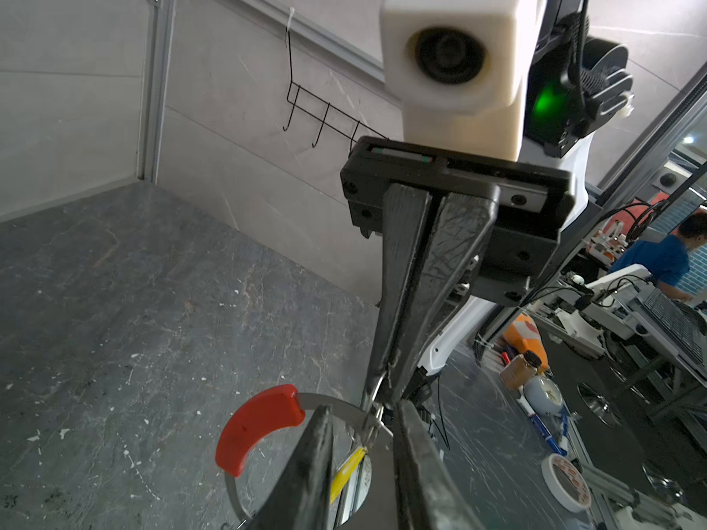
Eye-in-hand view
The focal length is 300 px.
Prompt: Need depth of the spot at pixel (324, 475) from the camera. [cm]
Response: 7.5 centimeters.

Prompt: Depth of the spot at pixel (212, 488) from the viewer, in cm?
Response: 39.4 centimeters.

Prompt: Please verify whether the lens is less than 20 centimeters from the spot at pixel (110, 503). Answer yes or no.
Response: No.

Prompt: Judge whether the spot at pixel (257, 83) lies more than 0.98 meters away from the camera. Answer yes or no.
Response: No.

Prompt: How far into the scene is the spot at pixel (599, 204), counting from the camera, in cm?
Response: 60.2 centimeters.

